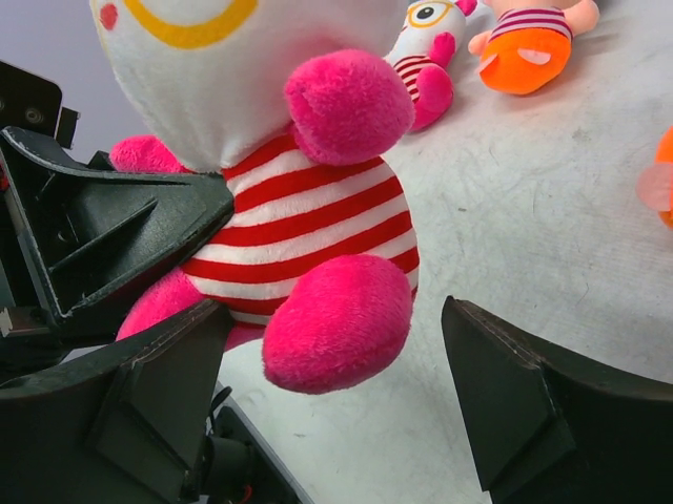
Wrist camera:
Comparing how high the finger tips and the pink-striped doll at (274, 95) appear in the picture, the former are lower.
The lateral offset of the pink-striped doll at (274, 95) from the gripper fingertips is 0.013 metres to the left.
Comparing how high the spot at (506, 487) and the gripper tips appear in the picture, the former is lower.
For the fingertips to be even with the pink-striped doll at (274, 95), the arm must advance 0.019 metres.
